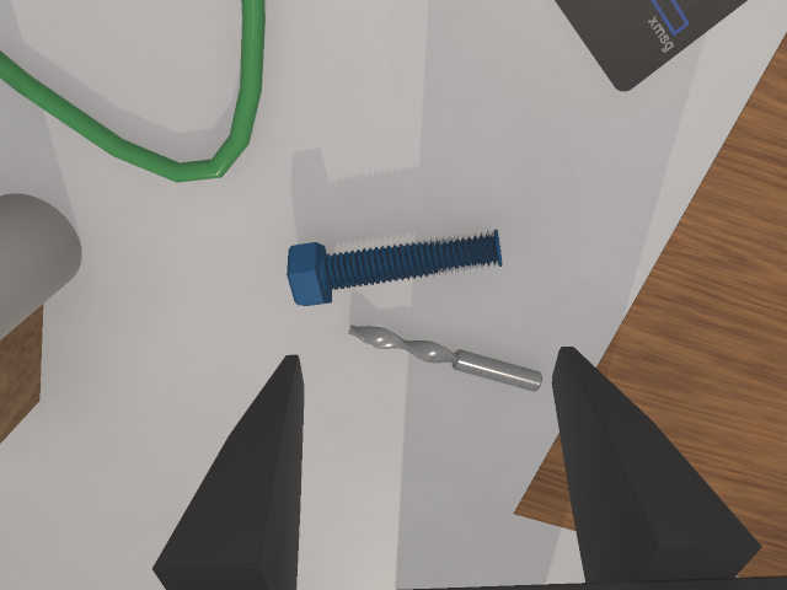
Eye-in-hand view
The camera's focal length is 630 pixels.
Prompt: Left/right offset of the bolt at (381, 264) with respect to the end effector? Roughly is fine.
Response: Left: 0.01 m

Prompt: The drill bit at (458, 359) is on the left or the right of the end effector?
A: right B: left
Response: A

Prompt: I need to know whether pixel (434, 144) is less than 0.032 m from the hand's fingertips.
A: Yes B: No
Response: B

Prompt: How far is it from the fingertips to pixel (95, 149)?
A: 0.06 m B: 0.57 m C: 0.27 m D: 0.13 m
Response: D

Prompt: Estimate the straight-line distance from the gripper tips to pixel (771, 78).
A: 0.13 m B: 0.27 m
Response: A

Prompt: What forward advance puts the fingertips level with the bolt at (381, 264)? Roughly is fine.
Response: 0.05 m

